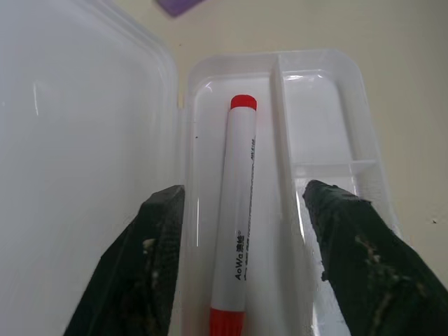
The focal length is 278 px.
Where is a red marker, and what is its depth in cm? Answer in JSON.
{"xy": [237, 210], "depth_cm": 12.9}
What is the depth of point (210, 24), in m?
0.174
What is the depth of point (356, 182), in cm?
13.4
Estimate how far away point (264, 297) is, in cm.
12.2
